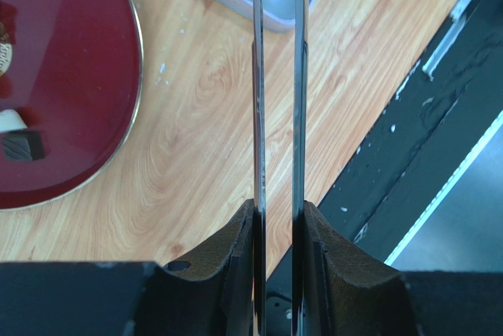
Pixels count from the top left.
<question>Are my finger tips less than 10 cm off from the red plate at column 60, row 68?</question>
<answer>no</answer>
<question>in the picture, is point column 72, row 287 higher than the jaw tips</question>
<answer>No.</answer>
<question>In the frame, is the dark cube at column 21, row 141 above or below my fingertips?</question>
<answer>The dark cube at column 21, row 141 appears above the fingertips in the frame.</answer>
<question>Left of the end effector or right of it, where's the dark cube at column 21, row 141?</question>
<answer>Left, judging by the image.</answer>
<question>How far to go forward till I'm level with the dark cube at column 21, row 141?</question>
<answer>11.2 cm ahead.</answer>
